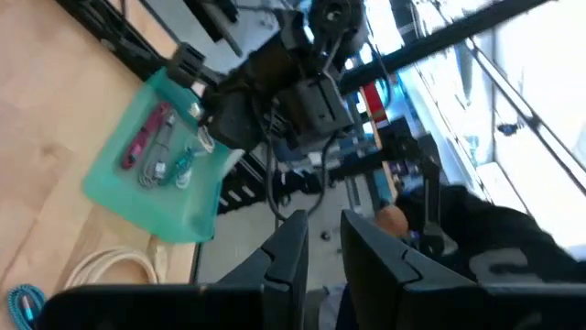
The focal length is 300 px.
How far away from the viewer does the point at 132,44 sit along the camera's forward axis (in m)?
0.502

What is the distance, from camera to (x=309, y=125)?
31.1cm

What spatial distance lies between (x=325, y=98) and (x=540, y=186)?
4.394m

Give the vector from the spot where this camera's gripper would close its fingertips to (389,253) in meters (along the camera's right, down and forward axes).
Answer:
(0.013, 0.001, -0.039)

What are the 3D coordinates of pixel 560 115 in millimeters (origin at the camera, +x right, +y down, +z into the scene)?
(2788, -546, 3079)

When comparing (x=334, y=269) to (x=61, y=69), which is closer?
(x=61, y=69)

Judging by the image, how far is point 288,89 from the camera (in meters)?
0.319

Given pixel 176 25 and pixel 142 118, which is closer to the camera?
pixel 142 118

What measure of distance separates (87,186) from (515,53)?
14.840 ft

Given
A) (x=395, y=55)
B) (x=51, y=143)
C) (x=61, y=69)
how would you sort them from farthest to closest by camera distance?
1. (x=395, y=55)
2. (x=61, y=69)
3. (x=51, y=143)

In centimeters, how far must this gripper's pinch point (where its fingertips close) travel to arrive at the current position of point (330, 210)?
365.2

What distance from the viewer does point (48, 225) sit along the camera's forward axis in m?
0.320

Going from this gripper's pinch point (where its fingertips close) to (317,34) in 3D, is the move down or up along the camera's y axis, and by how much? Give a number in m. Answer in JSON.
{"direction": "up", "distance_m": 0.152}

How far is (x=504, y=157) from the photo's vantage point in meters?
4.165

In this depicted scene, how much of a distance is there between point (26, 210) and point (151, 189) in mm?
168

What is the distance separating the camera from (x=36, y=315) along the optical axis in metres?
0.277

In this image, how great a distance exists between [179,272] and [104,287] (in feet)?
1.566

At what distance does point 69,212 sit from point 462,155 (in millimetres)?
4986

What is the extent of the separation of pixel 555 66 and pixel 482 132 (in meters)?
1.425

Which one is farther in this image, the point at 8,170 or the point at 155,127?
the point at 155,127

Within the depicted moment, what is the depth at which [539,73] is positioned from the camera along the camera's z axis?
3.234 meters

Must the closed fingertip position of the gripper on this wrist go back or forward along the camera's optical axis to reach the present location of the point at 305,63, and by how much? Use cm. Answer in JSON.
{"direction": "forward", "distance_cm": 20.9}

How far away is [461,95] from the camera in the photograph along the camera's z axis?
441.9 cm

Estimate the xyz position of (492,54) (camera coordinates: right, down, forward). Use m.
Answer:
(2.574, -1.482, 3.836)

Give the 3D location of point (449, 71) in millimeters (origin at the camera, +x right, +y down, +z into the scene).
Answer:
(2382, -1486, 4558)

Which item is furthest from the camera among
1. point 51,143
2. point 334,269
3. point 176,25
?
point 334,269

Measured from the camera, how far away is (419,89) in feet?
15.979
